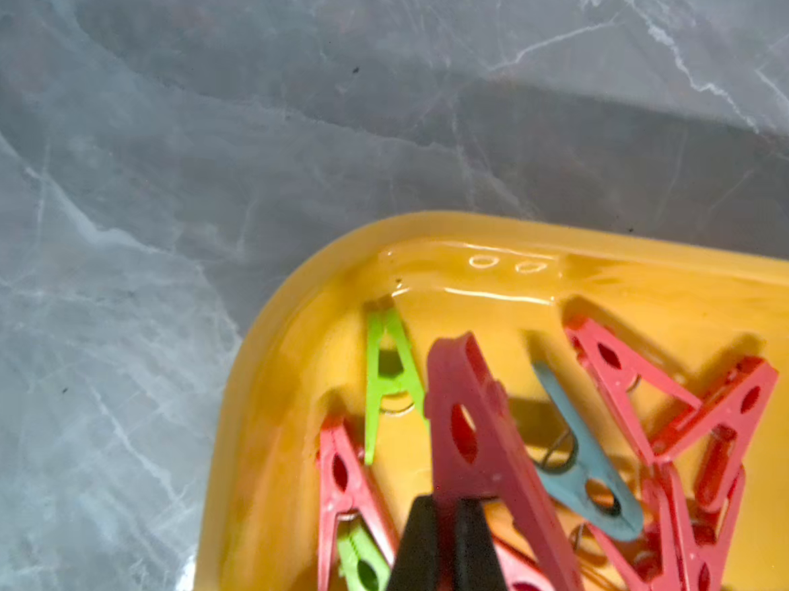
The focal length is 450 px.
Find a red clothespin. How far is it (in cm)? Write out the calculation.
Location: (485, 467)
Edges: (440, 506), (534, 466)
Apparent span = √((534 − 440)² + (506 − 466)²) = 102 px
Actual span ≈ 2.1 cm
Depth = focal length × actual span ÷ apparent span = 450 × 2.1 ÷ 102 = 9.3 cm
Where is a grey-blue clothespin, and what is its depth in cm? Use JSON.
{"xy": [619, 518], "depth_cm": 15.4}
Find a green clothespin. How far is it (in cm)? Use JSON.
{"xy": [400, 380], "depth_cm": 15.8}
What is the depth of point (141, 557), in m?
0.159
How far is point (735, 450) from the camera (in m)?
0.168
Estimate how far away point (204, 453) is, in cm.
16.1
